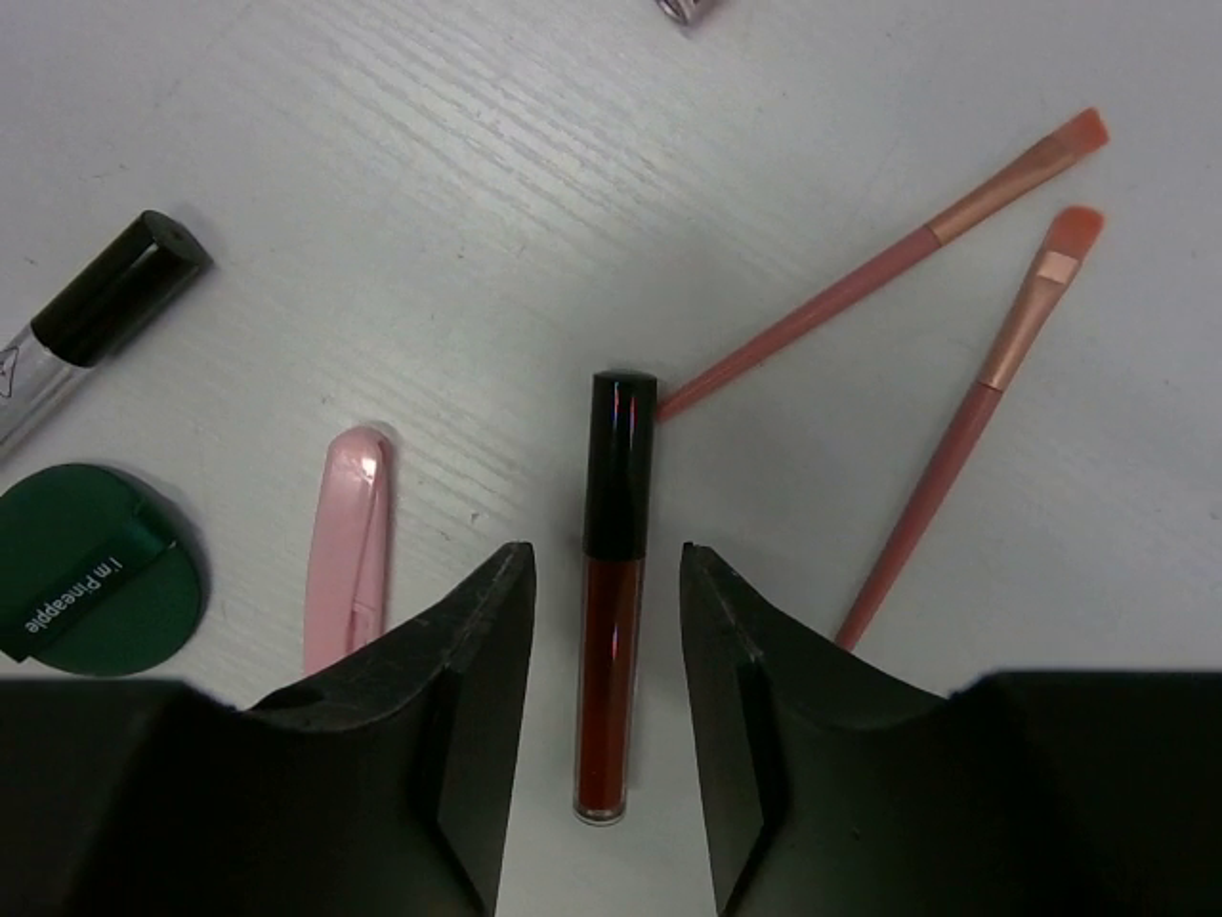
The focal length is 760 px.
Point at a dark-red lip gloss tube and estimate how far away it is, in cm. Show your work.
Position in the image: (611, 631)
Edge pixels: (583, 595), (641, 599)
Apparent size = sqrt((641 - 583)**2 + (599 - 595)**2) = 58 px
Real size ~ 1.2 cm
Depth = focal length * real size / apparent size = 760 * 1.2 / 58 = 15.7 cm
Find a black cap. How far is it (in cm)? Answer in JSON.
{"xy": [96, 316], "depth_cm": 14.9}
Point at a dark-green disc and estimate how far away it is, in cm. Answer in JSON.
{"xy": [86, 570], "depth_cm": 16.4}
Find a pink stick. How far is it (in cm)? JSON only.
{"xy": [348, 545], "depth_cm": 16.5}
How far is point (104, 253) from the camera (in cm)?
14.8
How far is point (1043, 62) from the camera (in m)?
0.142
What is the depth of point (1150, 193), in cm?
14.7
